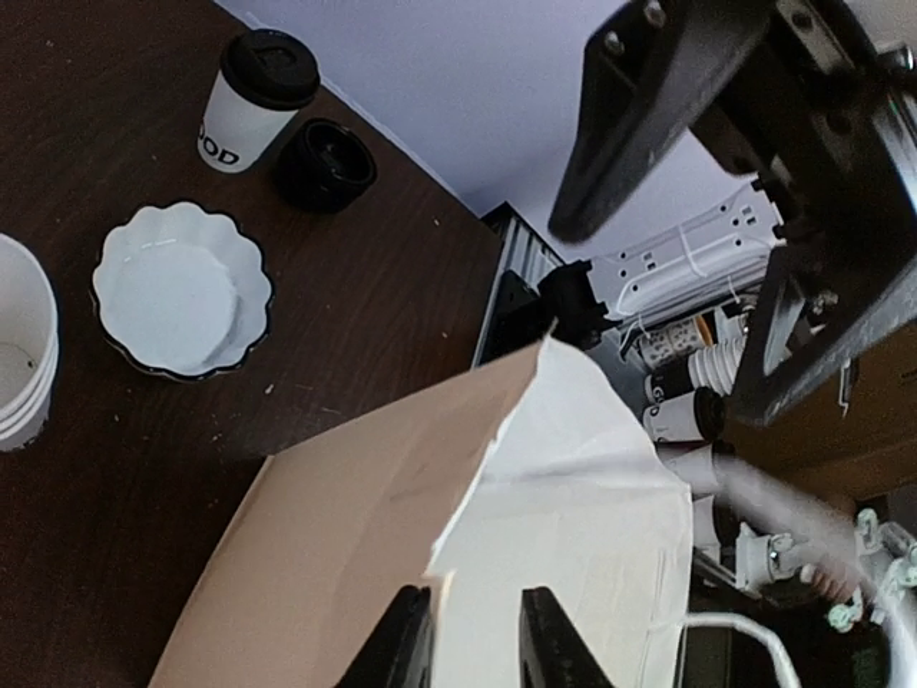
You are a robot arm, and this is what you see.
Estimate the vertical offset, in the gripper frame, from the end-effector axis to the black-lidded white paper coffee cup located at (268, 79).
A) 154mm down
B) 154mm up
B
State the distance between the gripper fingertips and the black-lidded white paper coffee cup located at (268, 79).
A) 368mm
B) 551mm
A
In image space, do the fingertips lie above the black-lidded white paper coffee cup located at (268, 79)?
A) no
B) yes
A
